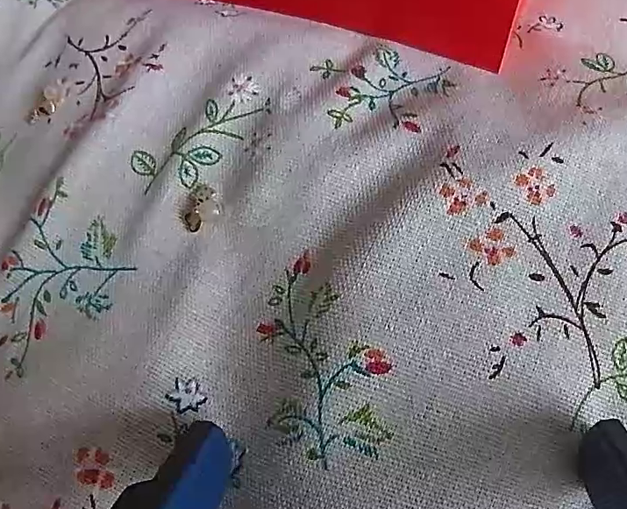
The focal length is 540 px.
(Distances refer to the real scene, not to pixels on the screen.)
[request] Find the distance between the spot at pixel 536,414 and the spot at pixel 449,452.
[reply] 2.2 cm.
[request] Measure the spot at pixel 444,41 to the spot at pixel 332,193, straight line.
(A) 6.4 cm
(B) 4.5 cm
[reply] A
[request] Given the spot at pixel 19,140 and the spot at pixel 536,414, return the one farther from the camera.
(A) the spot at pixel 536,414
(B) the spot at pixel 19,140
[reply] B
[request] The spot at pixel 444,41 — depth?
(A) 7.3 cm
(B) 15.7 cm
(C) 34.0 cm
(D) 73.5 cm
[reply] B
